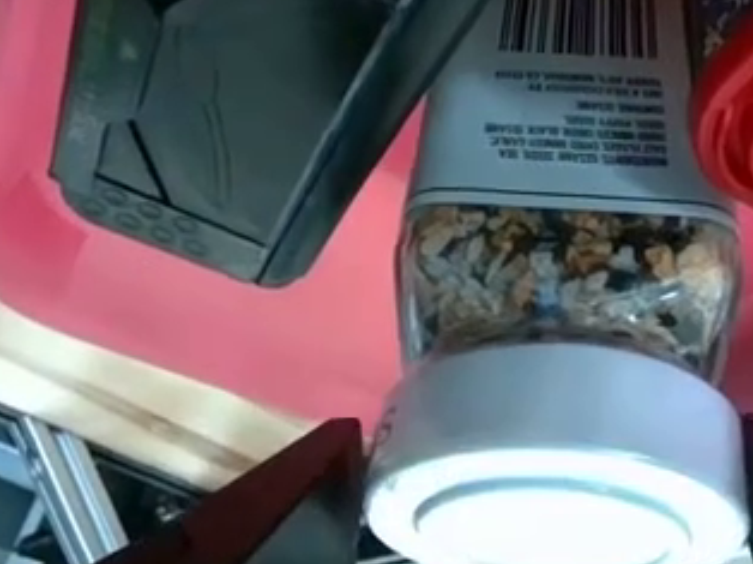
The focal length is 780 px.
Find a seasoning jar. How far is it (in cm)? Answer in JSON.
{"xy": [557, 476], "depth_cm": 8.4}
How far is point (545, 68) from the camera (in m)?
0.10
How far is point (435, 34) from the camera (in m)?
0.07
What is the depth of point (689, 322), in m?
0.09
